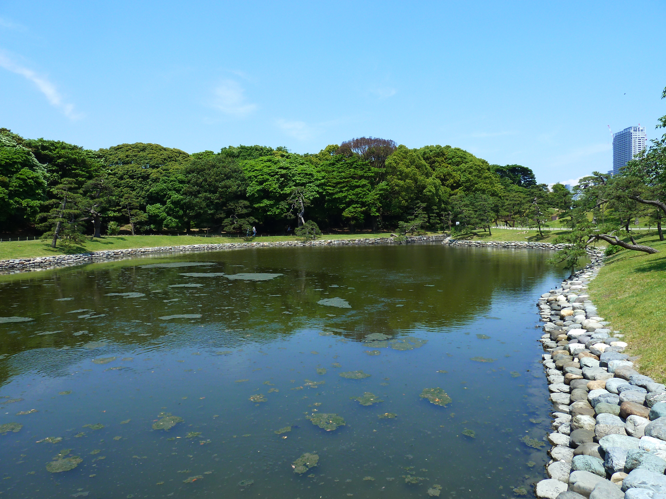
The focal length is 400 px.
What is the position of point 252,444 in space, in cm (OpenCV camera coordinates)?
(-133, 322, 662)

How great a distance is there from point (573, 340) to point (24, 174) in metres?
48.2

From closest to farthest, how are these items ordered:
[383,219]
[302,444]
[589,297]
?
[302,444] → [589,297] → [383,219]

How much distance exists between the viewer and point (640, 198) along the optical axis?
2194cm

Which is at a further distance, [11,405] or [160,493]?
[11,405]

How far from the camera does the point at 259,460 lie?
6223 millimetres

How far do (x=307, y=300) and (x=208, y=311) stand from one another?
4.33 meters

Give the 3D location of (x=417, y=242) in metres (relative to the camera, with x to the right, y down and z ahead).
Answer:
(12.26, -1.05, 58.41)

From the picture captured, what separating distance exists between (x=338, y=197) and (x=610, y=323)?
51.1 m

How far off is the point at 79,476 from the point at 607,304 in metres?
14.7

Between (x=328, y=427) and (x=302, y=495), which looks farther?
(x=328, y=427)

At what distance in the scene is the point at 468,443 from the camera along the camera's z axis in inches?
260

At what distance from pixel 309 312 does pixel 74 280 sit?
56.2 ft

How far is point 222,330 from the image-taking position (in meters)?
13.3

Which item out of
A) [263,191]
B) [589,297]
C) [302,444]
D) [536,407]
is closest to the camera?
[302,444]

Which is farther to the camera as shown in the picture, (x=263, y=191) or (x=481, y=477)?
(x=263, y=191)

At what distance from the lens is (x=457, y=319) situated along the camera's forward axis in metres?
14.5

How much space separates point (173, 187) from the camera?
182ft

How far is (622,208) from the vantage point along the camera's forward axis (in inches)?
1154

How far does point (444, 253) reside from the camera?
1582 inches

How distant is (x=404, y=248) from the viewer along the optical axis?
46062 millimetres

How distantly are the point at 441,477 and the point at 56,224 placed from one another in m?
41.3

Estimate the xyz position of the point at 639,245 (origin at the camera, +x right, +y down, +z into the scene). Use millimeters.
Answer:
(19338, -278, 25359)
